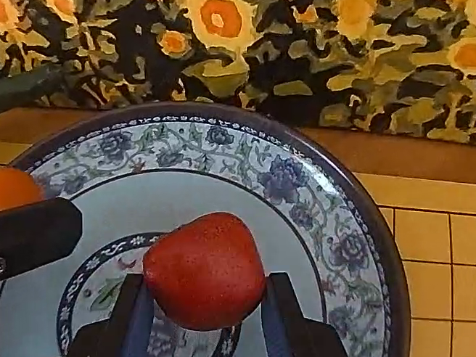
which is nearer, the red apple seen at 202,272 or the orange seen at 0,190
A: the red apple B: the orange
A
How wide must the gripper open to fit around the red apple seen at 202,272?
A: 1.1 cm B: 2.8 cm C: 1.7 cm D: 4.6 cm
B
